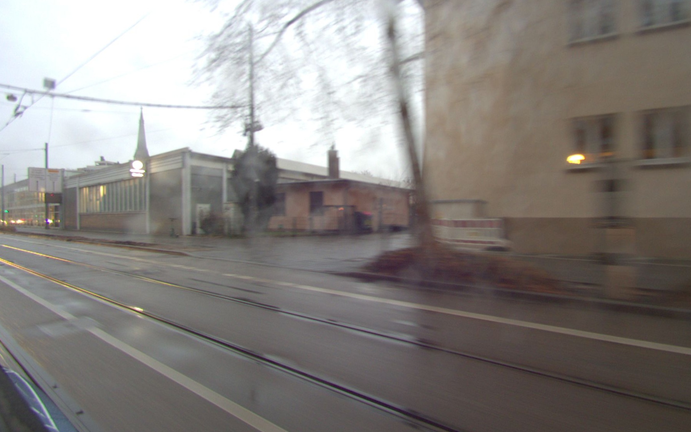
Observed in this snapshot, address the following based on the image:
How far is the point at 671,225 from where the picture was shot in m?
10.6

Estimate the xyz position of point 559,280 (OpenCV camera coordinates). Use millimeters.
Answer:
(3989, 1162, 7182)

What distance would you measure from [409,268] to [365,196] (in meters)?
18.8

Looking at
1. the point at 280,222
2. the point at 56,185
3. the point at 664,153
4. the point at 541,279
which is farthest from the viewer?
the point at 56,185

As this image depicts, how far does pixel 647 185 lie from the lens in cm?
1097

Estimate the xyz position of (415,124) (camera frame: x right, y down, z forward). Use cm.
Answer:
(159, -203, 872)

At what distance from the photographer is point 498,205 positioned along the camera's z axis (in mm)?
20019

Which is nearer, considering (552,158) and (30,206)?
(552,158)

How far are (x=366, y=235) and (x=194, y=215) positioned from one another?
12303mm

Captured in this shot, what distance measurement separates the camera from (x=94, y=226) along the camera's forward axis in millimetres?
38274

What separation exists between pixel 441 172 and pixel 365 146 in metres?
10.4

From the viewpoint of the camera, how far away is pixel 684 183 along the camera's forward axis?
1046cm

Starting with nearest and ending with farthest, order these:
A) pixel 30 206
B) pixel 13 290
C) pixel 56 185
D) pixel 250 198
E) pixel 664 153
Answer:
pixel 13 290
pixel 664 153
pixel 250 198
pixel 56 185
pixel 30 206

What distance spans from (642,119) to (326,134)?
9.56m

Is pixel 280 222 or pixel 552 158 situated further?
pixel 280 222

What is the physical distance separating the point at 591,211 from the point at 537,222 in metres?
1.47

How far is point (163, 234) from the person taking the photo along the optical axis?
28450mm

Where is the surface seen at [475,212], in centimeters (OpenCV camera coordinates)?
(553, -15, 1637)

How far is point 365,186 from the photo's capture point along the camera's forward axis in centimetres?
2740

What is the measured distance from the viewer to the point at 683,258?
10.4m

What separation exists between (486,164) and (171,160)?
70.0 feet

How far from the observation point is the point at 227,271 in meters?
10.2
